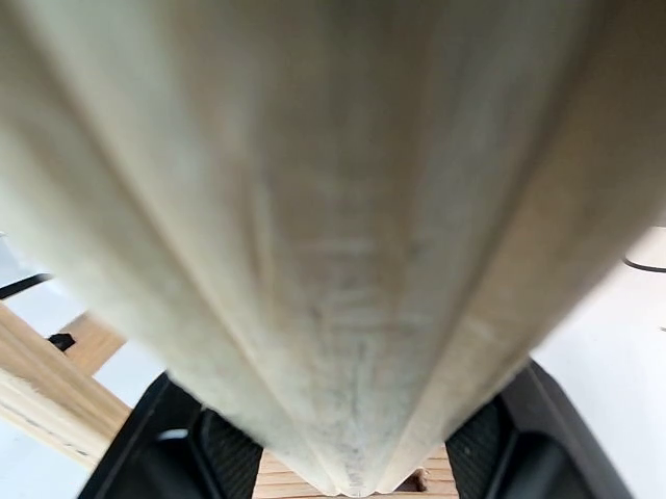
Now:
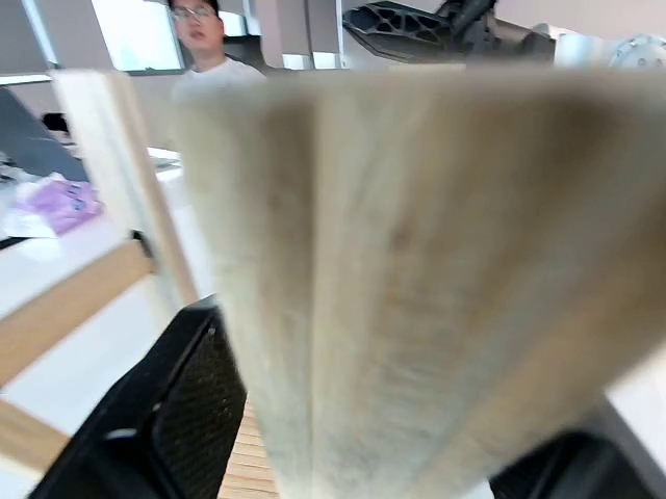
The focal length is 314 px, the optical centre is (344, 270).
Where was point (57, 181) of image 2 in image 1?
hidden
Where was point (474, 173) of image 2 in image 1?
out of view
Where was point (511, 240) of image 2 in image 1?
out of view
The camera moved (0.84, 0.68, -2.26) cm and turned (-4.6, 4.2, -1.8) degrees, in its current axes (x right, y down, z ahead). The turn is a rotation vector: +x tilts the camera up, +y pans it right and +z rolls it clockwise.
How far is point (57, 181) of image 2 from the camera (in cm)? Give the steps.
Match in image 1: hidden, so can't triangulate
Depth by eye: about 56.2 cm
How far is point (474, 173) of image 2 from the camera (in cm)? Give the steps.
Match in image 1: out of view, so can't triangulate
Depth by eye: about 3.9 cm
